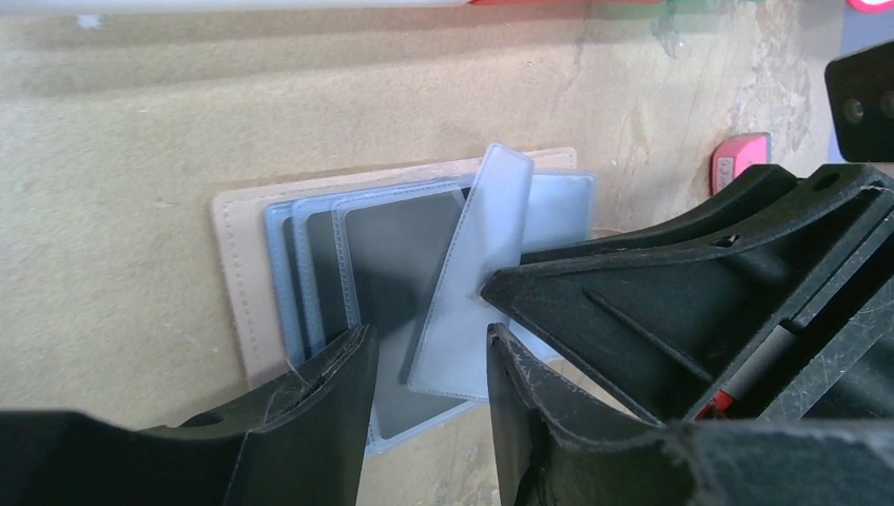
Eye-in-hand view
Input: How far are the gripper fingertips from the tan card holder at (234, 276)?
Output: 6.2 cm
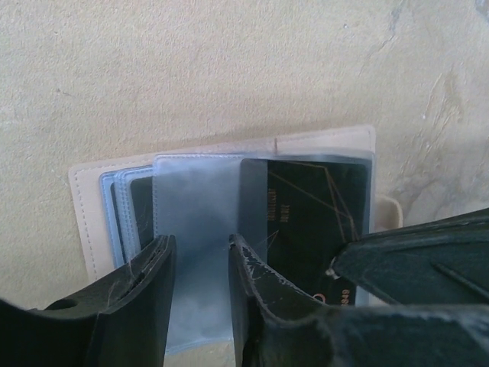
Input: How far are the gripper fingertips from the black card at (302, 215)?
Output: 4.8 cm
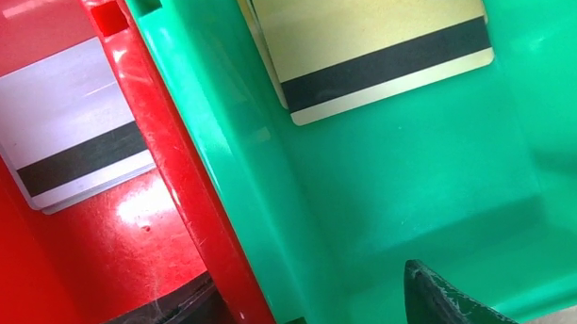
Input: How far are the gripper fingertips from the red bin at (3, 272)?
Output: 12.7 cm
